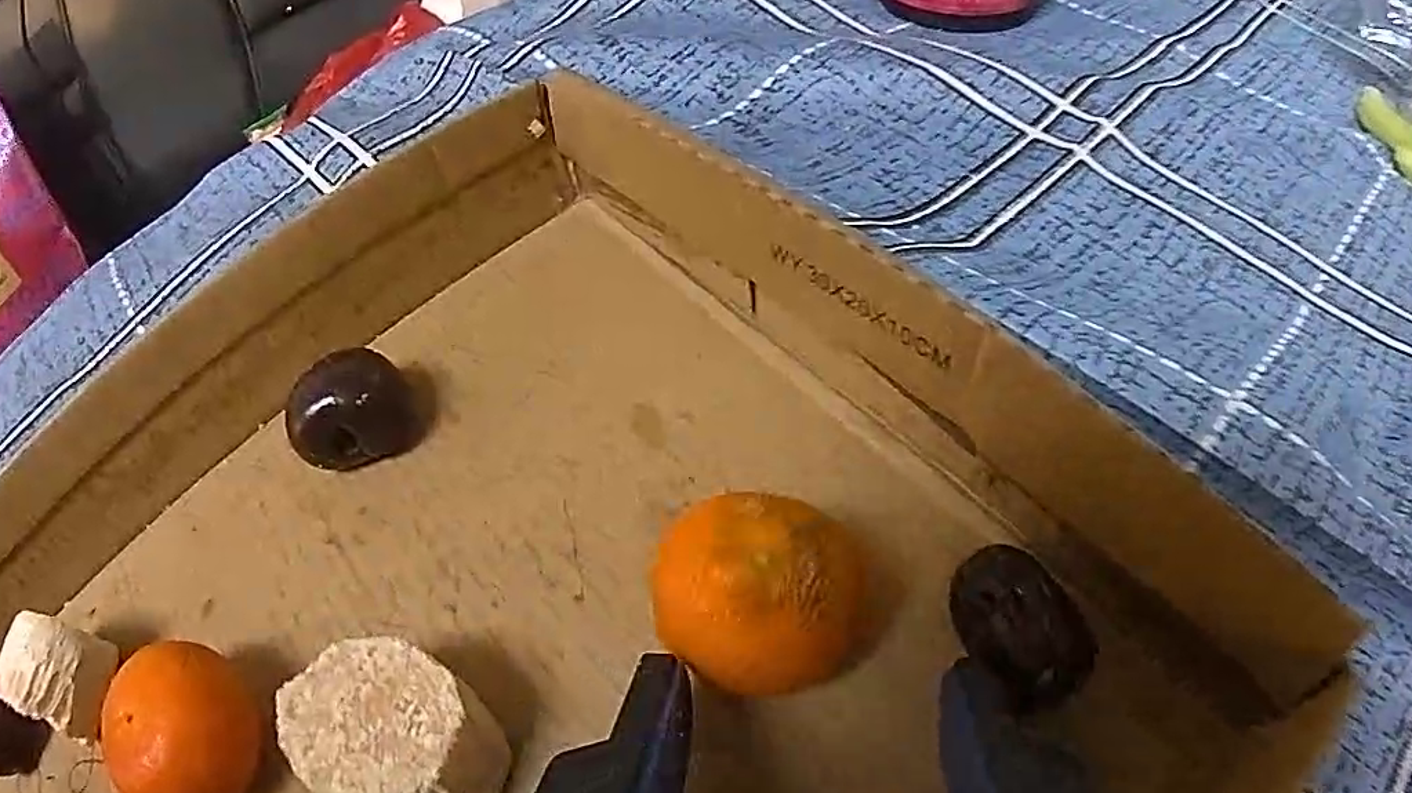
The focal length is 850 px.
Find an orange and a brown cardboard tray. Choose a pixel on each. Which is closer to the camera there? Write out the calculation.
Orange: pixel (755, 579), depth: about 12.0 cm
Brown cardboard tray: pixel (632, 331), depth: about 17.9 cm
Comparison: 12.0 < 17.9
Closer: orange
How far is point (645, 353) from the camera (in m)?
0.175
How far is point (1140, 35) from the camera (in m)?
0.245
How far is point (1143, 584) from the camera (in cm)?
12.4
